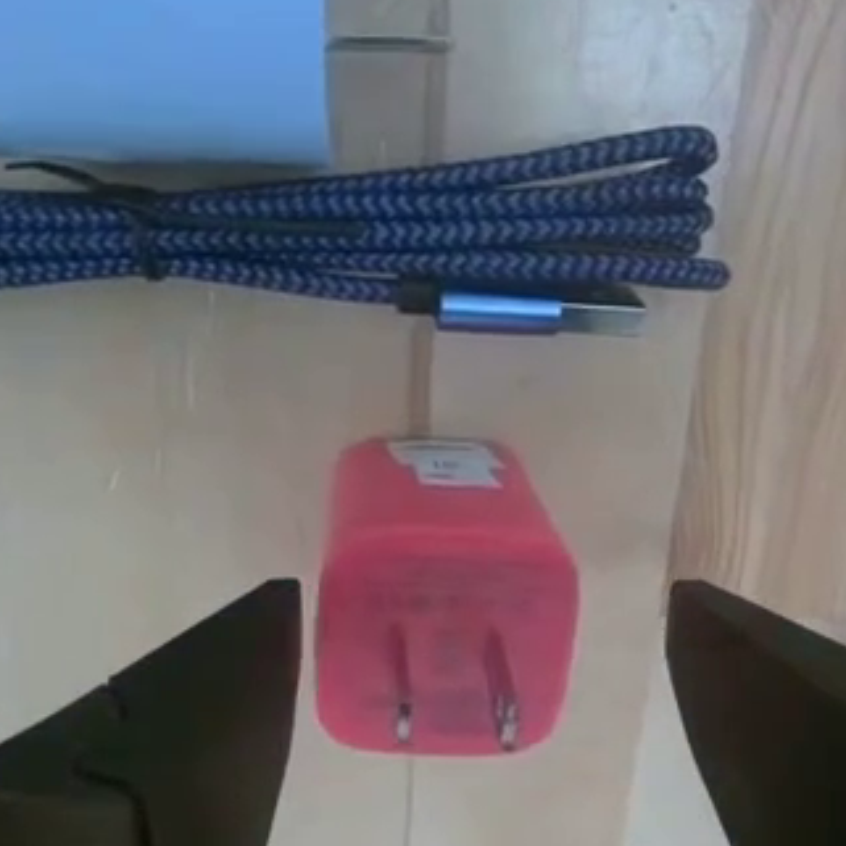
Q: The small pink-red plug block @ column 449, row 604: how wide? Tell me briefly.
A: Around 1.3 inches, I'd say.
Q: Find the distance between the small pink-red plug block @ column 449, row 604 and the camera. Tell me briefly.
A: Approximately 4.3 inches.
Q: What's the range from the camera to the pale blue-grey block @ column 143, row 61? Answer in a sentence.
A: It's about 3.9 inches away.
Q: Could you tell me how long the small pink-red plug block @ column 449, row 604 is in the real world? Tell me briefly.
A: Estimated 1.9 inches.
